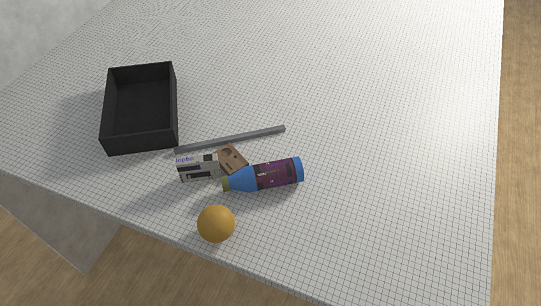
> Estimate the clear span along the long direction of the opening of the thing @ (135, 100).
0.212 meters.
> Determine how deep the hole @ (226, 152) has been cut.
0.006 meters.
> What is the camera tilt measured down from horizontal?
53 deg.
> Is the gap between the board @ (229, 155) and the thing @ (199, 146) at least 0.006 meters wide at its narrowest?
Yes.
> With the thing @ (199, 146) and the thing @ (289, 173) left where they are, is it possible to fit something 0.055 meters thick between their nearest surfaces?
Yes.
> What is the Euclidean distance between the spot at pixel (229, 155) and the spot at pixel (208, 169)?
0.062 meters.
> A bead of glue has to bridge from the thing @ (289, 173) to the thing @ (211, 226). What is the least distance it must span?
0.039 meters.
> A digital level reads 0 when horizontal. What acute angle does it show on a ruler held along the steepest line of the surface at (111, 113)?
89 deg.
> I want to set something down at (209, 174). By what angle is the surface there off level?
90 deg.
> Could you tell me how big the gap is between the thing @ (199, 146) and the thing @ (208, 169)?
0.057 meters.
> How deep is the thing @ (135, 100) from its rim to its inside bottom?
0.053 meters.
